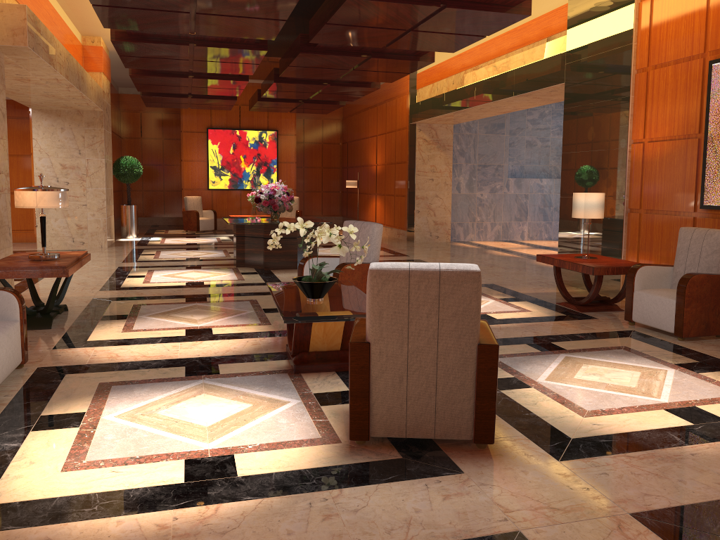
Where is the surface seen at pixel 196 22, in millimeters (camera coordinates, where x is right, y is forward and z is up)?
(-1994, 7600, 2711)

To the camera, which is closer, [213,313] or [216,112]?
[213,313]

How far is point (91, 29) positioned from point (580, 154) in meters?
9.11

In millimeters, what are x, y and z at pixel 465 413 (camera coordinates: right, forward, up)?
(528, 3130, -844)

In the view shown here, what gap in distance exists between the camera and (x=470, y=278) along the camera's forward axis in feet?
9.74

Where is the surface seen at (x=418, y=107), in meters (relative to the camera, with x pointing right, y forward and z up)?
(1.29, 13.80, 3.05)

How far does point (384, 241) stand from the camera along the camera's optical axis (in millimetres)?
14683

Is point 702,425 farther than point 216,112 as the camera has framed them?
No

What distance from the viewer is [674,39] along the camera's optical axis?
662 cm

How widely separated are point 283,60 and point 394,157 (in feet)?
17.3

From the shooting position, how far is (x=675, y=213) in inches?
263

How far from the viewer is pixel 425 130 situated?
14.2 metres

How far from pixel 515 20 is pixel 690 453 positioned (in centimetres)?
560

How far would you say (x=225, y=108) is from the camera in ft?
53.8

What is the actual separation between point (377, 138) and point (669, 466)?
47.7 ft

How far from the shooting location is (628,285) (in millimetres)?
6029

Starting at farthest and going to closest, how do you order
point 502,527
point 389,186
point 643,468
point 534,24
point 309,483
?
point 389,186, point 534,24, point 643,468, point 309,483, point 502,527

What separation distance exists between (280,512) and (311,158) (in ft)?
60.6

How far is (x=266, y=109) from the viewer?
16.5 meters

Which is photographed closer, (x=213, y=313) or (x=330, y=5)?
(x=213, y=313)

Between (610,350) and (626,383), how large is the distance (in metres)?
0.89

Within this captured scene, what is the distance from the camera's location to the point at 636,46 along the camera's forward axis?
7.18m

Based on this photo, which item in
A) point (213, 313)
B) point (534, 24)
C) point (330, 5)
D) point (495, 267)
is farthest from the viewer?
point (495, 267)
